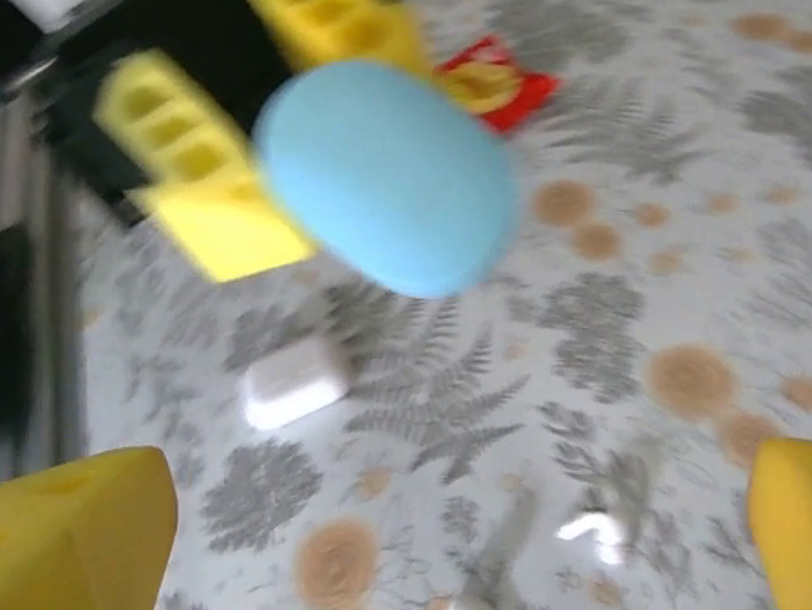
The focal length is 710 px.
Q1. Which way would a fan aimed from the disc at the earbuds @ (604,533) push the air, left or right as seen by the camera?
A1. Right.

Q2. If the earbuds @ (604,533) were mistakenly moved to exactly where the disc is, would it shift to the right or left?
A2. Left.

